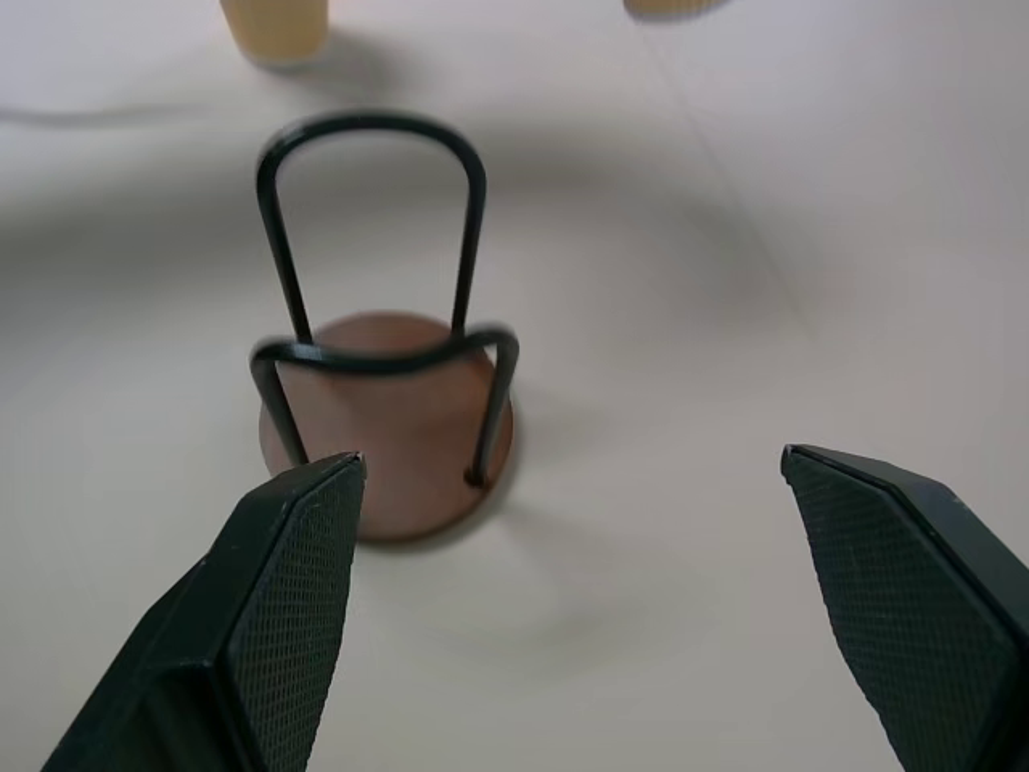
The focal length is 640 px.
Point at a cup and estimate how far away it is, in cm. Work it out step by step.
Location: (280, 32)
Edges: (232, 33), (327, 33)
Size in the image = 327 − 232 = 95 px
Actual size ≈ 5.2 cm
Depth = focal length × actual size / size in the image = 640 × 5.2 / 95 = 35.0 cm
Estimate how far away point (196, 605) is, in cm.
6.3
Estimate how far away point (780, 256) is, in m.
0.365
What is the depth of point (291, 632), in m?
0.071
